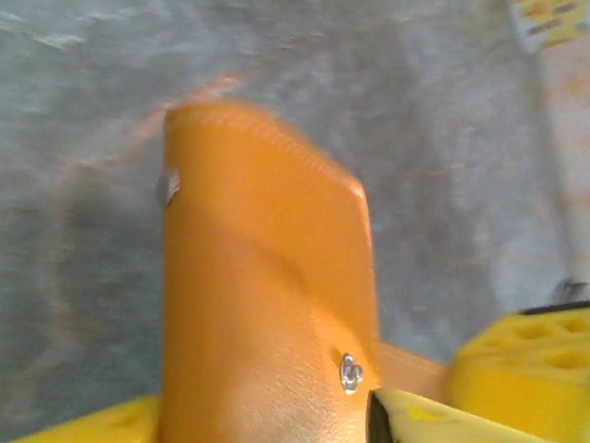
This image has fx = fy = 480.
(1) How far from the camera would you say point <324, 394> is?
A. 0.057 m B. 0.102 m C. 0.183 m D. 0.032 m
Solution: B.
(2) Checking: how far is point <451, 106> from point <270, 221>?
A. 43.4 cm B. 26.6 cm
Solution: B.
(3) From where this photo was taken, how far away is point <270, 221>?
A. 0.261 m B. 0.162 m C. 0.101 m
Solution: C.
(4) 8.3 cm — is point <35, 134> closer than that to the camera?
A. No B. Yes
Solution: A.
